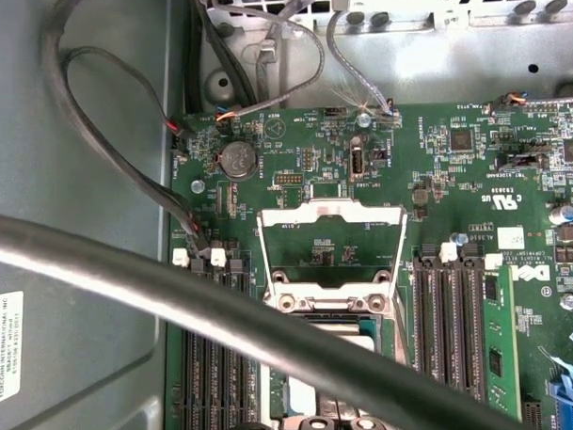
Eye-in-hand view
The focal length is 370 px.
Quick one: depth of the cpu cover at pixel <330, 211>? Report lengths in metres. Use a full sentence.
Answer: The distance between the lens and the cpu cover at pixel <330, 211> is 0.152 m.
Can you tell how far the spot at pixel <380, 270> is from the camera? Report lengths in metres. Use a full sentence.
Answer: Relative to the camera, the spot at pixel <380, 270> sits at a depth of 0.196 m.
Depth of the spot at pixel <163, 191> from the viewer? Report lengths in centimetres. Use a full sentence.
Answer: The camera is separated from the spot at pixel <163, 191> by 15.9 cm.
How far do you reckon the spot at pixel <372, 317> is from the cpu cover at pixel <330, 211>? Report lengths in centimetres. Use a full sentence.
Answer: Taking depth into account, the spot at pixel <372, 317> and the cpu cover at pixel <330, 211> are 7.1 cm apart.
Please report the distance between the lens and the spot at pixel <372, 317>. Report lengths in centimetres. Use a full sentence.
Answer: In camera coordinates, the spot at pixel <372, 317> has a depth of 19.1 cm.
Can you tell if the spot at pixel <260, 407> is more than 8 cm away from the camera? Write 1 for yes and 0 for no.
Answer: 1
